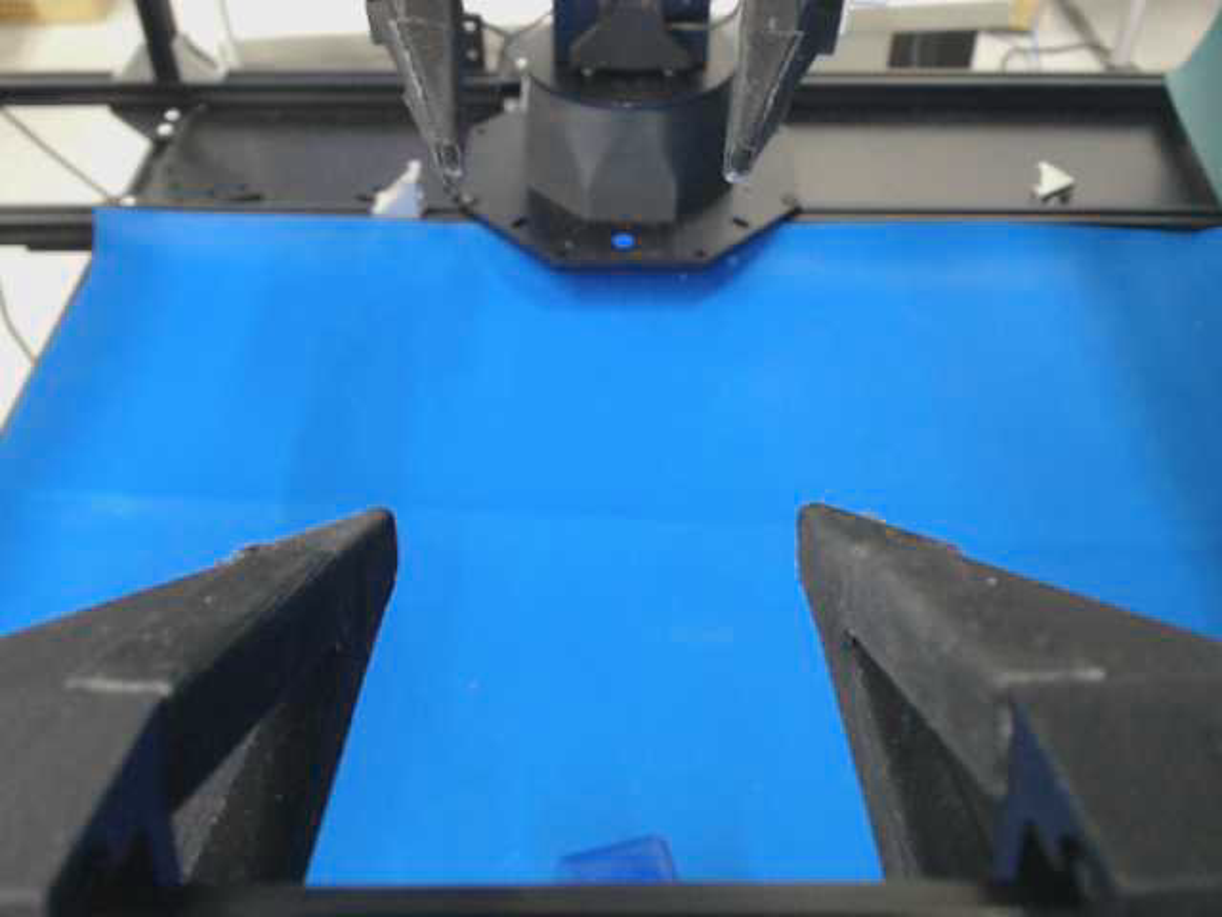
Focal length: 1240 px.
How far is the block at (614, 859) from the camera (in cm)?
41.7
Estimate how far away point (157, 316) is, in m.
0.672
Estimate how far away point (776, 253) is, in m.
0.705
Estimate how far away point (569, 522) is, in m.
0.573
